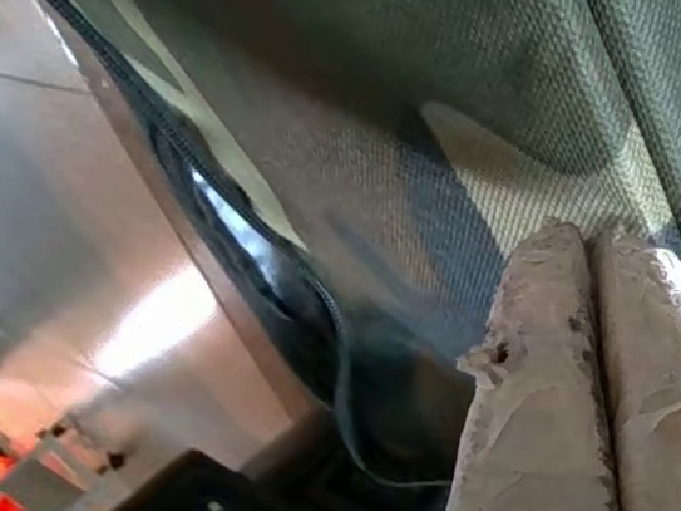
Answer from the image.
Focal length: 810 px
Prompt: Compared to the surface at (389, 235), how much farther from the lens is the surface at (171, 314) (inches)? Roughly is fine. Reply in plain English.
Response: The range offset of the surface at (171, 314) beyond the surface at (389, 235) is 30 inches.

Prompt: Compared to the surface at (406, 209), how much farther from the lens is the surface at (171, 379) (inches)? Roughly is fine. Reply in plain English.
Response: The range offset of the surface at (171, 379) beyond the surface at (406, 209) is 39 inches.

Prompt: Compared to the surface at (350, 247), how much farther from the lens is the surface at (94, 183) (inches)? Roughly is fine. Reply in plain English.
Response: The range offset of the surface at (94, 183) beyond the surface at (350, 247) is 25 inches.

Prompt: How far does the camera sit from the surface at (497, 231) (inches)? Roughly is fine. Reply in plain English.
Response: The surface at (497, 231) appears at a camera distance of 6 inches.

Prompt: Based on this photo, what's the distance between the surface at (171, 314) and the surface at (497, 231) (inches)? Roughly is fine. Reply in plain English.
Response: Going straight from the surface at (171, 314) to the surface at (497, 231) covers 33 inches.

